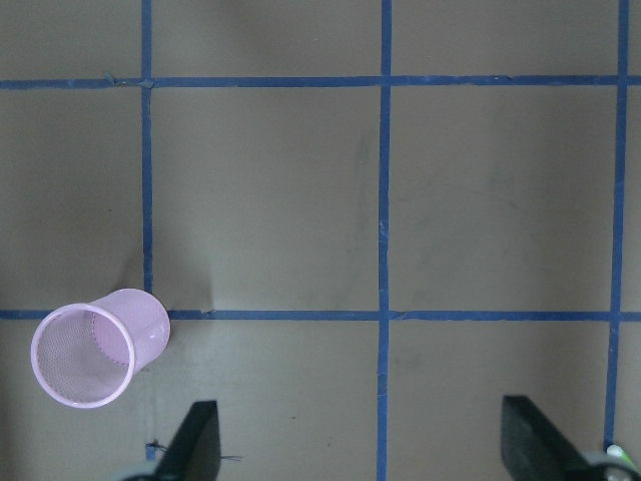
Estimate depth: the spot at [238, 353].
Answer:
roughly 19.3 inches
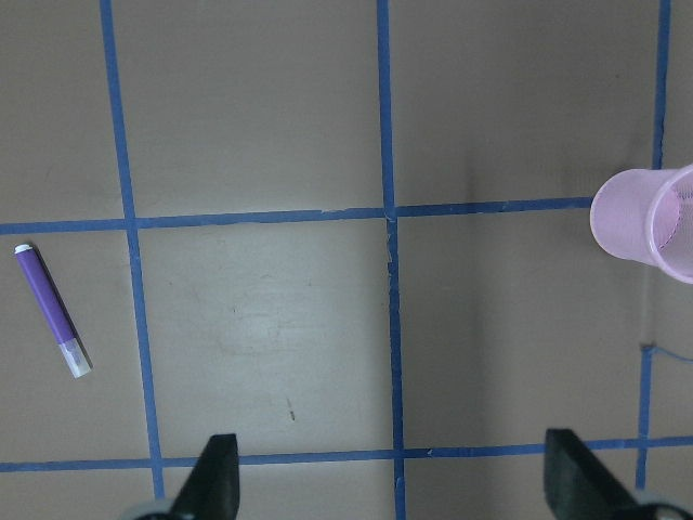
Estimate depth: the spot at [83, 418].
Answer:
roughly 19.5 inches
